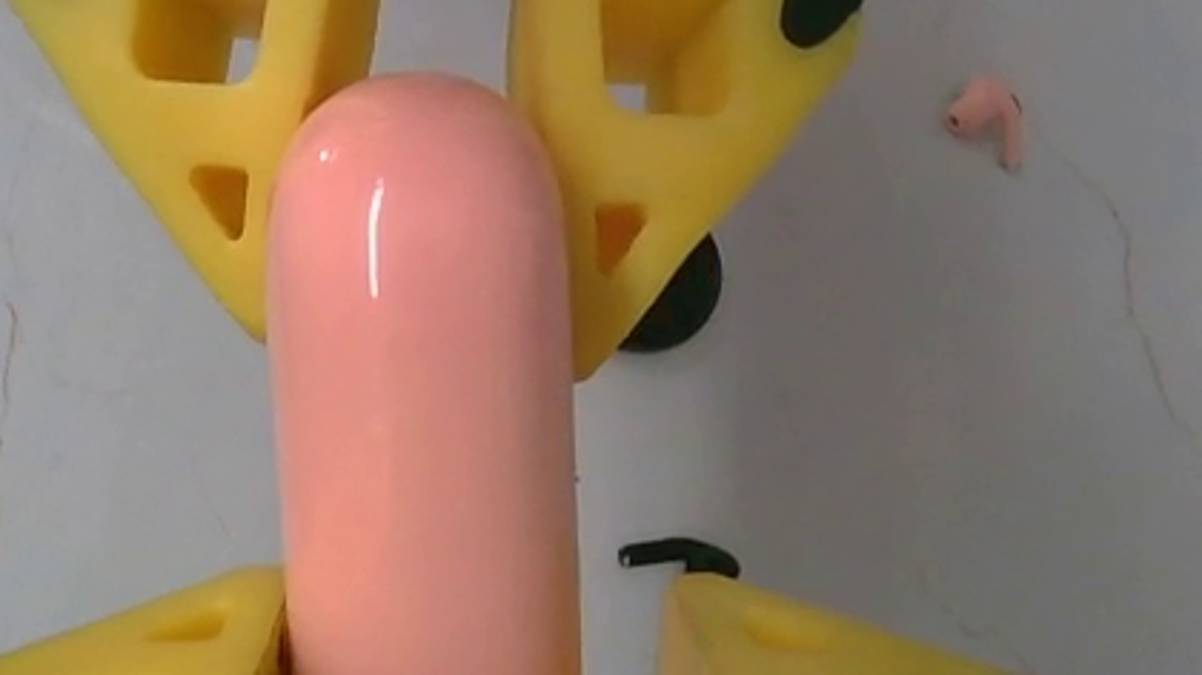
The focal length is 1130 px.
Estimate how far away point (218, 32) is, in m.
0.10
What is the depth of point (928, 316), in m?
0.36
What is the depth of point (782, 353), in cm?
34.3
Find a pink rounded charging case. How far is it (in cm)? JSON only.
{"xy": [419, 281], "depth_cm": 7.2}
